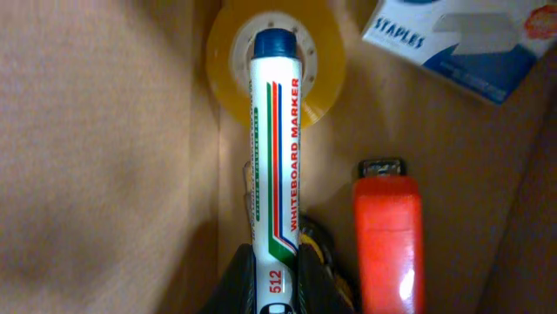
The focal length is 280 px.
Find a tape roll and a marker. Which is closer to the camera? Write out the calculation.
Tape roll: at (305, 17), depth ≈ 10.4 cm
Marker: at (275, 72), depth ≈ 7.5 cm
Depths: 7.5 < 10.4
Answer: marker
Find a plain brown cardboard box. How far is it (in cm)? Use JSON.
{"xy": [124, 147], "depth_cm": 8.6}
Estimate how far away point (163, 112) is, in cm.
9.9
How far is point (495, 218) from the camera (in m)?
0.113
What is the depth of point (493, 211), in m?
0.113
